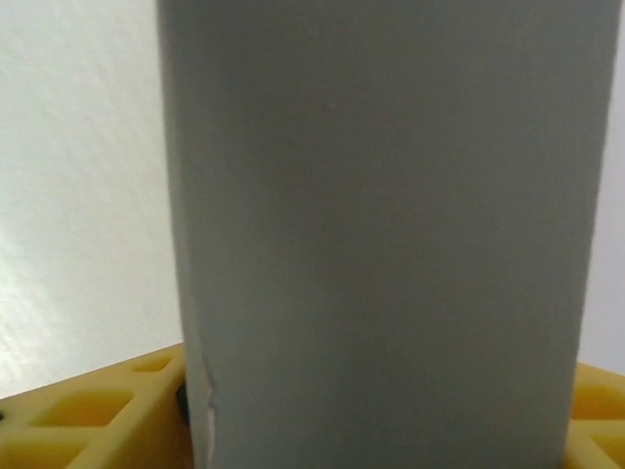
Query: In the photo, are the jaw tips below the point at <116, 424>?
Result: No.
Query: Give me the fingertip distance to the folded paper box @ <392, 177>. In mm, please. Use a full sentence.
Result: From the fingertips, the distance to the folded paper box @ <392, 177> comes to 59 mm.
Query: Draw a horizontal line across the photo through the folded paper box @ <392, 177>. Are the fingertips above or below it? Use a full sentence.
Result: The fingertips appear below the folded paper box @ <392, 177> in the photo.
